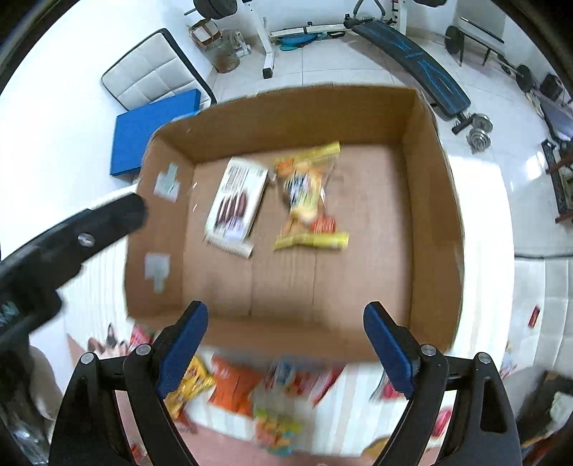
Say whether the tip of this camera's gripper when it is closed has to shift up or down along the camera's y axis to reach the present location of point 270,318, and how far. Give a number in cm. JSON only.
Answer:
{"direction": "down", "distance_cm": 5.7}

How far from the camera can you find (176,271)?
11.08 inches

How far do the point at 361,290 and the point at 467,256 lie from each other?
0.151 m

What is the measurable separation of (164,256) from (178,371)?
22.8cm

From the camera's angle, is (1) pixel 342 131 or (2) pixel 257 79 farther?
(2) pixel 257 79

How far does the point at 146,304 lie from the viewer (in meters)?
0.227

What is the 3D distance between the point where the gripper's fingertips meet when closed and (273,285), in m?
0.128

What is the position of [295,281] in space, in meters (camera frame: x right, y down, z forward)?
(0.012, 0.047, 0.249)

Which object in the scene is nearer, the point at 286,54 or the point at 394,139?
the point at 394,139

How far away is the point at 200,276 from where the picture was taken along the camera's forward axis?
283mm

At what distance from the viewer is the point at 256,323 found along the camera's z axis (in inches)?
9.35

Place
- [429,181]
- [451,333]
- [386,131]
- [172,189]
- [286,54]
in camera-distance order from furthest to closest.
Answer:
1. [286,54]
2. [172,189]
3. [386,131]
4. [429,181]
5. [451,333]

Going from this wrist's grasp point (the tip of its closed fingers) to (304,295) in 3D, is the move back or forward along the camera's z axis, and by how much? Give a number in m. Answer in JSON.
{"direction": "forward", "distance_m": 0.116}

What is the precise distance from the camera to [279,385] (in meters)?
0.244

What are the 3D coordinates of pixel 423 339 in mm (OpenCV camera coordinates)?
(135, 97, 168)

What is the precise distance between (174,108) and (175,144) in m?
0.542

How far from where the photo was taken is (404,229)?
226 millimetres

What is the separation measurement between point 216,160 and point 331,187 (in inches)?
6.74

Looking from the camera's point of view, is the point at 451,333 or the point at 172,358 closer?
the point at 172,358

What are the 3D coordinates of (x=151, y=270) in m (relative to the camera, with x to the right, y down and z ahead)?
(-0.169, 0.038, 0.240)

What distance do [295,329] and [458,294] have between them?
16.3 centimetres

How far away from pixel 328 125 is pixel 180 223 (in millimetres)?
234

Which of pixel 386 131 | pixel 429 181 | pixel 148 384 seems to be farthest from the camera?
pixel 386 131

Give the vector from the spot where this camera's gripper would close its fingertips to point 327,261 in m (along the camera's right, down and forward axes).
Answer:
(0.046, -0.013, 0.114)

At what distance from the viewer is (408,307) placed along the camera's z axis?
21.5cm

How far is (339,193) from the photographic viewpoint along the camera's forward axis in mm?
246

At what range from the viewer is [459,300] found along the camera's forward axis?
12.1 cm
